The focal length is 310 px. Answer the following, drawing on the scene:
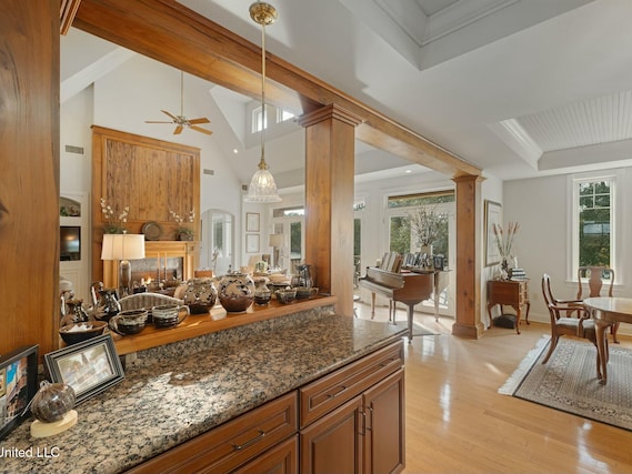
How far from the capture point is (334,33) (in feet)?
5.42

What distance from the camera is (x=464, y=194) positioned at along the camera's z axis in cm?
468

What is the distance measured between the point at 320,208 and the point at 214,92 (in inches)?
217

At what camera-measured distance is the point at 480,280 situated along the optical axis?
4717 millimetres

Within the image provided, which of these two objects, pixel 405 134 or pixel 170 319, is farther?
pixel 405 134

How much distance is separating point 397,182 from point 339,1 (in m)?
4.91

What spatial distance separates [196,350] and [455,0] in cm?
241

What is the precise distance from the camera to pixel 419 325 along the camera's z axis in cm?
515

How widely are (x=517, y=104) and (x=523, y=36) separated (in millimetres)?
987

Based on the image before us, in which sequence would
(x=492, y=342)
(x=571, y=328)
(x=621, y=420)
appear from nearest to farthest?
(x=621, y=420) < (x=571, y=328) < (x=492, y=342)

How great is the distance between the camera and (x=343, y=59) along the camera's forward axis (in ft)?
6.12

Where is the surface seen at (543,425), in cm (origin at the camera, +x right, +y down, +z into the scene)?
(176, 146, 238)

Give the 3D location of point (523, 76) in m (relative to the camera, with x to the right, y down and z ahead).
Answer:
(1.38, -1.07, 2.05)

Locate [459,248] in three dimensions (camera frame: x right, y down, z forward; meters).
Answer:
(2.21, 0.17, 4.75)

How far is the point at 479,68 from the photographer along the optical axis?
1.96 metres

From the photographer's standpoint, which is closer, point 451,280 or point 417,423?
point 417,423

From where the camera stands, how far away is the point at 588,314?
333cm

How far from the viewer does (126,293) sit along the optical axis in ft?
10.3

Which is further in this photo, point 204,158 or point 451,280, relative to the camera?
point 204,158

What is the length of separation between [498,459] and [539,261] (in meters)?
4.51

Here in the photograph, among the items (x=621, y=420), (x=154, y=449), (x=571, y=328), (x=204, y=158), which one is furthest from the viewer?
(x=204, y=158)

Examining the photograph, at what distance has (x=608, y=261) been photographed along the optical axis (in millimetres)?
4843

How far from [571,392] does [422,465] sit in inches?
74.9
